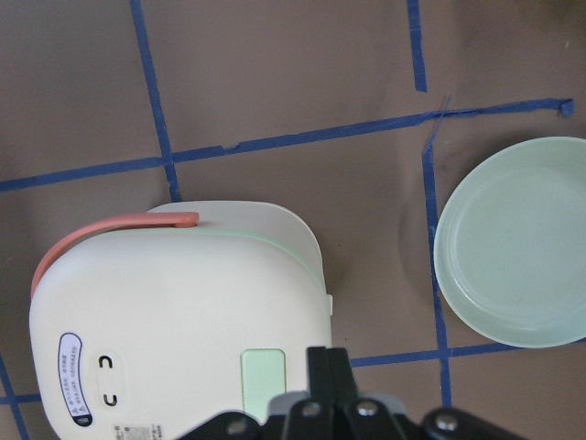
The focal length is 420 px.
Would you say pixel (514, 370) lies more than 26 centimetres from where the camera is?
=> Yes
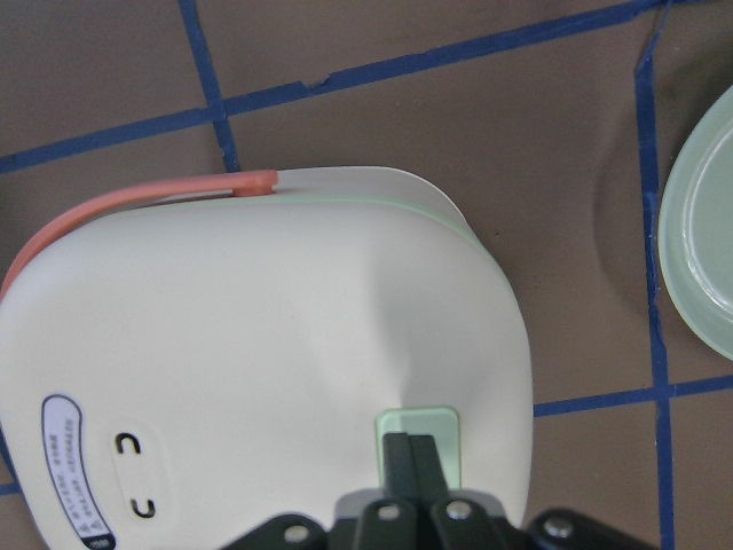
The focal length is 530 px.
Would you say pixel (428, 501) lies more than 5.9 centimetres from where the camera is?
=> Yes
